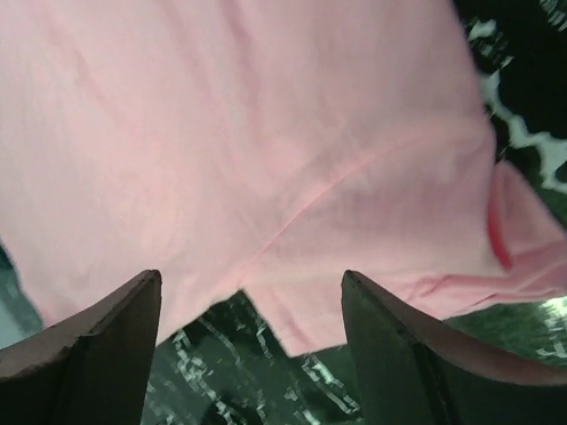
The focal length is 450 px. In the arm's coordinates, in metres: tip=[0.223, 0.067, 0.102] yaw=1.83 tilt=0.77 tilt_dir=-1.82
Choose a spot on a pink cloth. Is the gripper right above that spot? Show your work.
Pink cloth: pixel (225, 117)
Where the gripper would land: (366, 197)
Gap right in the image ≈ -0.092 m
Gap up in the image ≈ 0.019 m
Image right, in the arm's axes = (cos(yaw), sin(yaw)) = (cos(1.83), sin(1.83)) = (-0.256, 0.967)
Image up, in the arm's axes = (-sin(yaw), cos(yaw)) = (-0.967, -0.256)
Move = gap right × image right + gap up × image up = -0.092 × (-0.256, 0.967) + 0.019 × (-0.967, -0.256) = (0.005, -0.094) m
Target = tip + move = (0.223, 0.067) + (0.005, -0.094) = (0.228, -0.027) m
Distance to move = √(0.005² + (-0.094)²) = 0.094 m
Lined up (within 0.02 m)? 0.094 ≥ 0.02, so no
